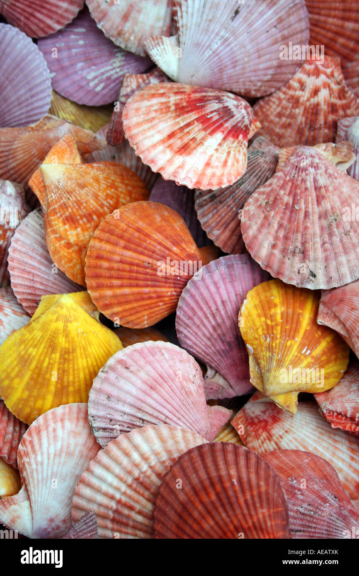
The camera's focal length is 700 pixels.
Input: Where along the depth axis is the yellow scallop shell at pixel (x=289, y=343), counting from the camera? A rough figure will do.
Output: Around 28 centimeters
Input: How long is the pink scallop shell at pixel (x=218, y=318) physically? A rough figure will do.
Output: Around 6 centimeters
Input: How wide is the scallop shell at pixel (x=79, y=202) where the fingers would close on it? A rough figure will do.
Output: Around 5 centimeters
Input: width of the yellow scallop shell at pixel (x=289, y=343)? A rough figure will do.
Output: Around 5 centimeters
